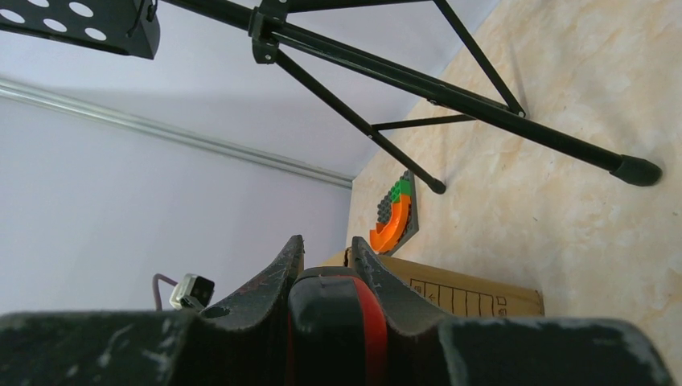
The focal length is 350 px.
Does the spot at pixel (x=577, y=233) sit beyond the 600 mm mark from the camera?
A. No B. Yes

A

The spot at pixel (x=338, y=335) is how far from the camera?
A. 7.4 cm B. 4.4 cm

A

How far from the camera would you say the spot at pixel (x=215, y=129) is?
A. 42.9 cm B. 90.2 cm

B

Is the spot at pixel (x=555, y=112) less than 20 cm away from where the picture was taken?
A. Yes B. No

B

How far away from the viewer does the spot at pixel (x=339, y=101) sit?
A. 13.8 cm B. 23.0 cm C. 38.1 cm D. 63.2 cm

C

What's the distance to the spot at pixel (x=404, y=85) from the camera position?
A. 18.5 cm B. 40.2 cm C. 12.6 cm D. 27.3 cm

D

